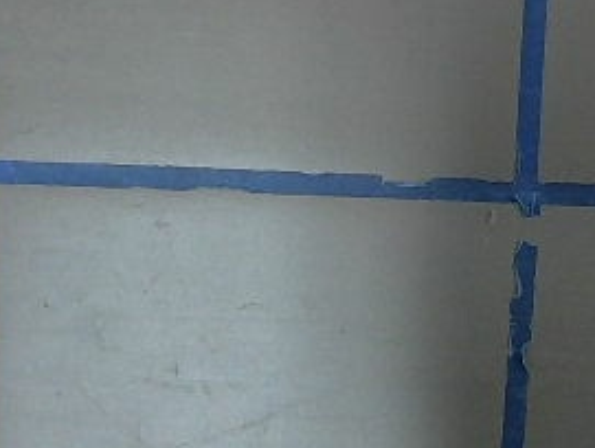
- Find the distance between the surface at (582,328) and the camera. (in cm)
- Measured from the camera, the surface at (582,328) is 44.2 cm away.
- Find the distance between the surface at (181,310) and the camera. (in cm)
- Measured from the camera, the surface at (181,310) is 45.4 cm away.
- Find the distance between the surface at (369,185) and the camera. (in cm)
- Measured from the camera, the surface at (369,185) is 44.0 cm away.
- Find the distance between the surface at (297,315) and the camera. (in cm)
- Measured from the camera, the surface at (297,315) is 45.1 cm away.
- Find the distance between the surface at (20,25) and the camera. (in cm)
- Measured from the camera, the surface at (20,25) is 44.1 cm away.
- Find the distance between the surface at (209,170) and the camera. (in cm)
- Measured from the camera, the surface at (209,170) is 44.3 cm away.
